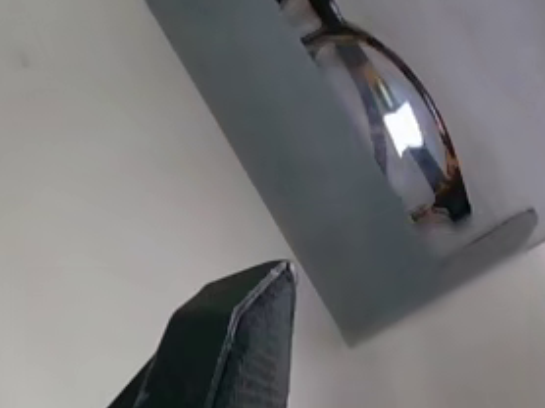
- From the camera, how far is the surface at column 259, row 165? A rough figure will do. Tell me briefly.
- Approximately 8 inches.
- Say the depth of the surface at column 255, row 359. A rough figure will do. Tell me briefly.
- Roughly 3 inches from the viewpoint.
- Estimate how far from the lens the surface at column 204, row 348 is. A rough figure will do. Tell me briefly.
- I'd say 3 inches.
- The surface at column 220, row 399 vs the surface at column 210, row 238, which is nearer the lens? Tell me briefly.
- Pretty sure it's the surface at column 220, row 399.
- If I'm looking through this camera, how far away is the surface at column 222, row 314? A rough figure will do. Tell me briefly.
- 3 inches.
- What's the depth of the surface at column 214, row 110 in this frame? A rough figure will do. Tell me briefly.
- 8 inches from the camera.
